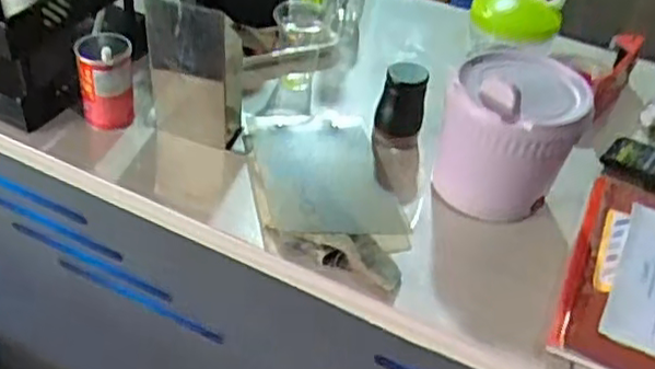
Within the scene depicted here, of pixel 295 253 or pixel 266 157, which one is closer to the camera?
pixel 295 253

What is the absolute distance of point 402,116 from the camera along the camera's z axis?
0.909m

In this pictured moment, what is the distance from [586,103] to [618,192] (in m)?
0.130

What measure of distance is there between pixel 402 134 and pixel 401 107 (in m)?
0.038

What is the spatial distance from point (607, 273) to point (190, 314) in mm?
489

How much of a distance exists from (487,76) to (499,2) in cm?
33.0

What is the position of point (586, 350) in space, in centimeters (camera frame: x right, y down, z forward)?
(23.4, 15.3, 68.8)

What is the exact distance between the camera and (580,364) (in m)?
0.692

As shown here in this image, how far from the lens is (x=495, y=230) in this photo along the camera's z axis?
0.832 m

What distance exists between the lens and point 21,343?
1.228 meters

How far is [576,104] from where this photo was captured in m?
0.801

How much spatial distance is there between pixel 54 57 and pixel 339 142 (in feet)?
1.228

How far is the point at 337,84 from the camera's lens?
1.124 metres

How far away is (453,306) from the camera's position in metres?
0.760

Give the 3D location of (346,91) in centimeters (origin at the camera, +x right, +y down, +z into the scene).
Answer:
(2.2, -12.9, 105.3)

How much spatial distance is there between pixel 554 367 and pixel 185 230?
0.410 m

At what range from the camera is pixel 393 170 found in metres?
0.934

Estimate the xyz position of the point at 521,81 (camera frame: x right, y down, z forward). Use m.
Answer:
(0.197, -0.104, 0.807)

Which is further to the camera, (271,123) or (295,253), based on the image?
(271,123)

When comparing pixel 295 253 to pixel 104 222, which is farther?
pixel 104 222

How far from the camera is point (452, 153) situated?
77.0cm
